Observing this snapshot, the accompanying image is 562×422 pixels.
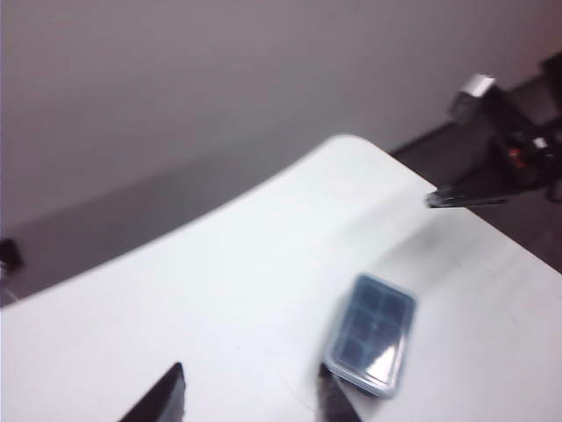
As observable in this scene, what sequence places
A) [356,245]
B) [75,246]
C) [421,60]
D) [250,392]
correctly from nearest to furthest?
[250,392] → [356,245] → [75,246] → [421,60]

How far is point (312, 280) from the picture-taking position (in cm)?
43.3

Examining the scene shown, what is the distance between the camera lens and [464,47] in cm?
136.3

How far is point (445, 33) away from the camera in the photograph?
122.5cm

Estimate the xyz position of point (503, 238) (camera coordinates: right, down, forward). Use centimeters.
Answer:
(29.3, 3.6, 54.5)

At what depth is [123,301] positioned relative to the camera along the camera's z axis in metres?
0.374

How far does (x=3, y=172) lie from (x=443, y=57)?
1267 millimetres

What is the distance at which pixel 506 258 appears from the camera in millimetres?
519

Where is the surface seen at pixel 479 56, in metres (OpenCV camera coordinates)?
(0.706, -0.575, 1.486)

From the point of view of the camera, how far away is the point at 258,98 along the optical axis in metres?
0.859

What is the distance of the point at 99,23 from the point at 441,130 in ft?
5.170

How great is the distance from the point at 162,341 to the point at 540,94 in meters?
2.550

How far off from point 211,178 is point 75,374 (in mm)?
647

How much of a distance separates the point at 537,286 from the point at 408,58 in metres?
0.874

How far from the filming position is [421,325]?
42.1cm

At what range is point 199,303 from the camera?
38.7 cm

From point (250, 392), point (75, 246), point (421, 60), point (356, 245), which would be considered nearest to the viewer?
point (250, 392)

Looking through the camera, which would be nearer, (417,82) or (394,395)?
(394,395)

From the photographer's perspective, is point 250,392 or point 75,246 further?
point 75,246

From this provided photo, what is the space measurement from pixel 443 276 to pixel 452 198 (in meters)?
0.132

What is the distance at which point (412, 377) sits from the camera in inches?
14.90

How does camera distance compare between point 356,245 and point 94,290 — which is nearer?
point 94,290

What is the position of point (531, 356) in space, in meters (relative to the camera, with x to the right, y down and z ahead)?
(0.257, 0.153, 0.423)
